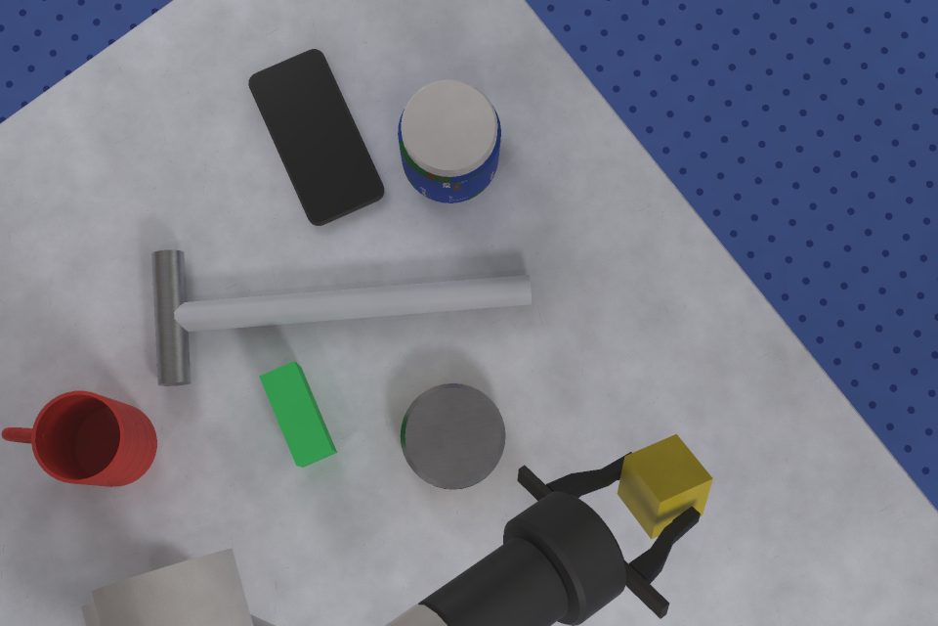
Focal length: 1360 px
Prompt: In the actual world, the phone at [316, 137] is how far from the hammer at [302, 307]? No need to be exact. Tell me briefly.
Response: Around 15 centimetres, point to point.

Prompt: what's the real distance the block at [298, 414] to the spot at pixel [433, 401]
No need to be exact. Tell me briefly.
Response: Around 11 centimetres.

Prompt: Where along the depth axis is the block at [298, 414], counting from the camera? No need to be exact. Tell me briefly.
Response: I'd say 108 centimetres.

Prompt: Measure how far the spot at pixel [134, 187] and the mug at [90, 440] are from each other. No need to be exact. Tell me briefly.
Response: Estimated: 22 centimetres.

